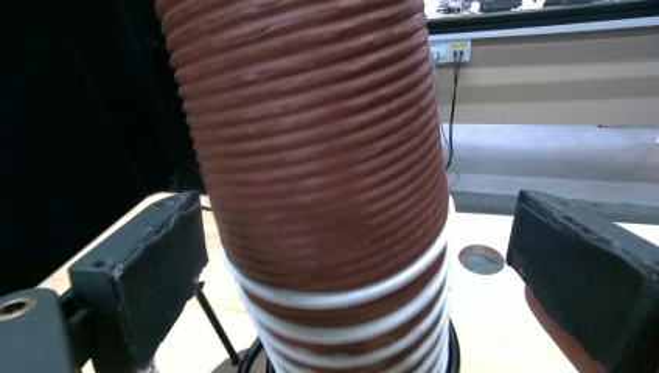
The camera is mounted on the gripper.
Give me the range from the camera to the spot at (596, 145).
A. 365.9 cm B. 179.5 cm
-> B. 179.5 cm
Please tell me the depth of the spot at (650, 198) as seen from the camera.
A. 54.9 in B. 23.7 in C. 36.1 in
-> A. 54.9 in
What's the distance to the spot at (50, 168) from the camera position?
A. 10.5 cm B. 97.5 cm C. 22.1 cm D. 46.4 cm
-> B. 97.5 cm
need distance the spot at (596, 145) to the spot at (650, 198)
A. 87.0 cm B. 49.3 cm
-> B. 49.3 cm
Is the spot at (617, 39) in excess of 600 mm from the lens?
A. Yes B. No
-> A. Yes
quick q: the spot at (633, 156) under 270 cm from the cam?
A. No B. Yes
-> B. Yes
